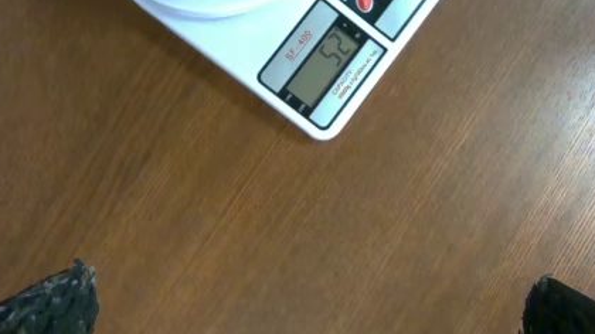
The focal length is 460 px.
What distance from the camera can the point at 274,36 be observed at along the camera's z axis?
0.286m

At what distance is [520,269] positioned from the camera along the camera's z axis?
0.973ft

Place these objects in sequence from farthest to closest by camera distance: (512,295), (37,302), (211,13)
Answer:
(512,295) → (211,13) → (37,302)

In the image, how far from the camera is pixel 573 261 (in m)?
0.296

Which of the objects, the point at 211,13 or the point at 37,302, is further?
the point at 211,13

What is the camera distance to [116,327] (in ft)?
0.993

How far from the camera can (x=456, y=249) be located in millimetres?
298

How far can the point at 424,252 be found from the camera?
0.299m

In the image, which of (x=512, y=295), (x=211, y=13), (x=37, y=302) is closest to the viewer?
(x=37, y=302)

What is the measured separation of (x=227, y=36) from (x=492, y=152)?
0.619 ft

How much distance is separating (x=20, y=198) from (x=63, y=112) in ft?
0.204

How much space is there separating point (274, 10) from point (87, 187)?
167 mm

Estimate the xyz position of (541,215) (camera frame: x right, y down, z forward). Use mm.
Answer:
(162, 32, 298)

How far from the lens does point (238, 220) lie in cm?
30.3

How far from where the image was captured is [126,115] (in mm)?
309

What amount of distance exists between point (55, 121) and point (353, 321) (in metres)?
0.236

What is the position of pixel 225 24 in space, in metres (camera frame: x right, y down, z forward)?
(-0.045, -0.089, 0.286)

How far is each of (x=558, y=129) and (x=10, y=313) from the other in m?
0.319

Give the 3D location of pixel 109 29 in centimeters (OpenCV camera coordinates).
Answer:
(-12.8, -9.4, 31.3)

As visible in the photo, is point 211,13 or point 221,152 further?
point 221,152

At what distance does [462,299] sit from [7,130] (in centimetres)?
31.8

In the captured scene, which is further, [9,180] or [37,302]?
[9,180]

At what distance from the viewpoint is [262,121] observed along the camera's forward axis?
306 mm
